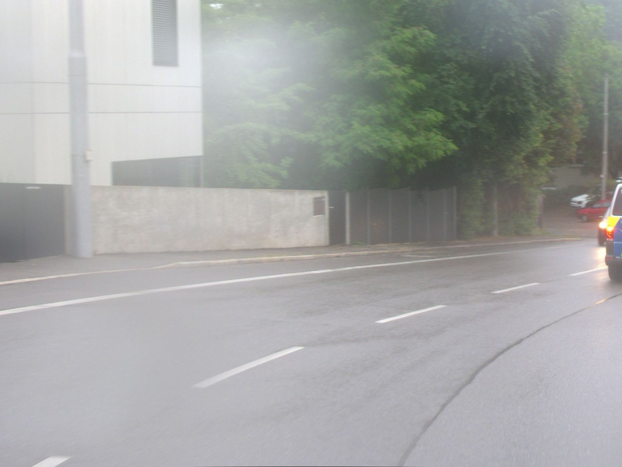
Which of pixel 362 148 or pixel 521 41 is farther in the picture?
pixel 521 41

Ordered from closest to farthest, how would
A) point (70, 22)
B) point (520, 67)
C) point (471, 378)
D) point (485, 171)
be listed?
point (471, 378) < point (70, 22) < point (520, 67) < point (485, 171)

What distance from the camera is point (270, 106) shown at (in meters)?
34.9

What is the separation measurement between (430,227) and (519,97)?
587 cm

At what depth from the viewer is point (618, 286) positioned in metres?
24.9

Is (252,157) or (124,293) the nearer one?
(124,293)

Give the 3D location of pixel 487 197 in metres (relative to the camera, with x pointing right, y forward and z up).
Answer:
(6.28, 47.47, 1.27)

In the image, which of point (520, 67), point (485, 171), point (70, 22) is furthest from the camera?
point (485, 171)

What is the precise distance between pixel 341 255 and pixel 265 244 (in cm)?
182

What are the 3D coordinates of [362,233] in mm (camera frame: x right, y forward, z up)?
(1442, 37562, -3)

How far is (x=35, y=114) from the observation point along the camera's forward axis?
2649cm

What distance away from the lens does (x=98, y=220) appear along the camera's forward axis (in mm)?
24475

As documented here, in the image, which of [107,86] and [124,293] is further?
[107,86]

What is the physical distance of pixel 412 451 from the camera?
8590mm

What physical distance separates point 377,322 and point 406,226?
80.6 feet

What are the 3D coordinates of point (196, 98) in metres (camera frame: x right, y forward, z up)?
(-2.74, 32.03, 3.23)

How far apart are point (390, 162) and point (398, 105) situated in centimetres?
336

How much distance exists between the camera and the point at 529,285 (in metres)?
24.3

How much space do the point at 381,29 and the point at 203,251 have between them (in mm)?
11730

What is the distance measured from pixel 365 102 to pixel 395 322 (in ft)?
70.2

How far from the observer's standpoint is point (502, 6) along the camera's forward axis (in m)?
39.0

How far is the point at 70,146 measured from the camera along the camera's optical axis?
1072 inches

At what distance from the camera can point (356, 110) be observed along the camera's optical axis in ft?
125
